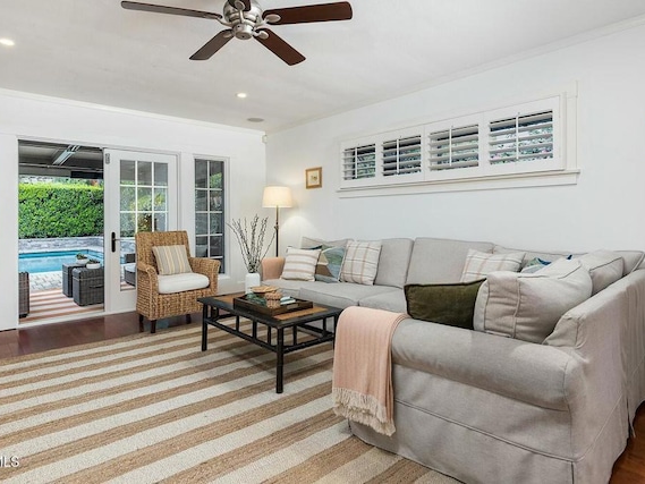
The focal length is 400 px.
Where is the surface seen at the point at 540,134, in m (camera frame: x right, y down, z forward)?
(1.70, -0.84, 3.05)

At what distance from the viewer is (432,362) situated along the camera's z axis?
5.17 feet

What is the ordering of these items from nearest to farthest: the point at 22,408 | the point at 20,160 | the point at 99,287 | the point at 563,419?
the point at 563,419 < the point at 22,408 < the point at 99,287 < the point at 20,160

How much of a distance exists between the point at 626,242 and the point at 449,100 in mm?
1881

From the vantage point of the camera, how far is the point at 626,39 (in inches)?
105

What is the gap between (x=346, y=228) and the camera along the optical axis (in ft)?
15.5

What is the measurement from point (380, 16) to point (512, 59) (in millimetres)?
1338

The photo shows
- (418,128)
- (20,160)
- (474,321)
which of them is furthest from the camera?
(20,160)

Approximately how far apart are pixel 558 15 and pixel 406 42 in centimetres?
99

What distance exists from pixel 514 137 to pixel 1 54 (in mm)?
4128

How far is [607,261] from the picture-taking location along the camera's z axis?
214cm

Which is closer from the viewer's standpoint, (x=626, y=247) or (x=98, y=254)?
(x=626, y=247)

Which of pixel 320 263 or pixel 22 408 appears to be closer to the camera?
pixel 22 408

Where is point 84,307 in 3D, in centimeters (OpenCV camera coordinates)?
(-308, 85, 523)

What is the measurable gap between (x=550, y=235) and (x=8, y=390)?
3936 millimetres

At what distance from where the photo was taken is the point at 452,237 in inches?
146

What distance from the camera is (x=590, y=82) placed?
283 centimetres

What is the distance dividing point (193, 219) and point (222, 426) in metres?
3.69

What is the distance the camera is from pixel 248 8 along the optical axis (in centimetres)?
219

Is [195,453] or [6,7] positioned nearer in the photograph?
[195,453]

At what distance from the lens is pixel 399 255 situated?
3.82 meters

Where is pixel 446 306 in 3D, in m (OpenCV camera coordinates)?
(0.53, 0.27, 1.67)

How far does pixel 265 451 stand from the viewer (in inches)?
73.3
